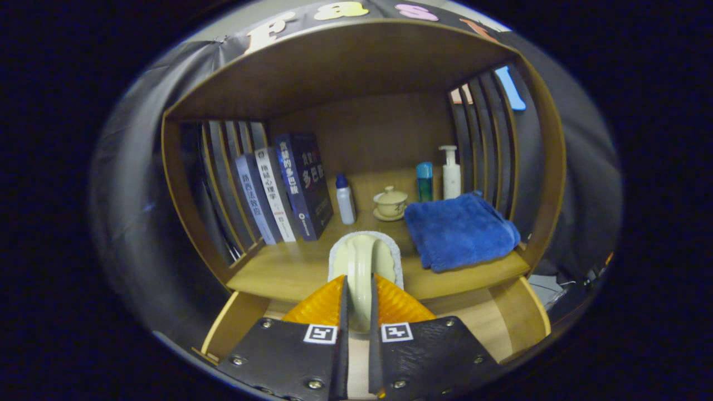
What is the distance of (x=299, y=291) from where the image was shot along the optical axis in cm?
24.7

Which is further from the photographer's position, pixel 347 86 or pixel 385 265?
pixel 347 86

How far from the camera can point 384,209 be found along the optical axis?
1.344 ft

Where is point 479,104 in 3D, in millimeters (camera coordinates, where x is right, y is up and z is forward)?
(240, 239, 249)

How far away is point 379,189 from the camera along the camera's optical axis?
0.503m

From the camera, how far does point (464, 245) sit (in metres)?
0.225

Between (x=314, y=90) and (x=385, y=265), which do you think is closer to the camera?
(x=385, y=265)

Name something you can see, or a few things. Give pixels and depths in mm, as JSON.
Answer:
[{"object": "blue bottle", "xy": [424, 181], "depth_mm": 392}, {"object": "white pump bottle", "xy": [450, 172], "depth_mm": 388}, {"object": "folded blue towel", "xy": [460, 231], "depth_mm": 247}, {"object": "scrubbing brush", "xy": [363, 257], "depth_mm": 144}, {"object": "wooden countertop", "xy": [284, 270], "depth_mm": 301}, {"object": "blue cap", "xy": [342, 181], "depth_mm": 419}]

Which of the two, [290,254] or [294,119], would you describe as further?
[294,119]

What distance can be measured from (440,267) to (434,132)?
15.48 inches

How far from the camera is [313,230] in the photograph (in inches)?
15.31

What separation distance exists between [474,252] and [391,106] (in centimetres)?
43.6

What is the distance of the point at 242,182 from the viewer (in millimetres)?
345

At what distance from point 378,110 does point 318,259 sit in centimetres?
43.8

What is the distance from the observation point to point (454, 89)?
312 millimetres

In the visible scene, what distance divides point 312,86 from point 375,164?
0.929ft

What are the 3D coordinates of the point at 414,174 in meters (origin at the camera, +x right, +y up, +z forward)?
(0.147, 0.106, 0.477)

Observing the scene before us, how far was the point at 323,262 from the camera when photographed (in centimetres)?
31.5
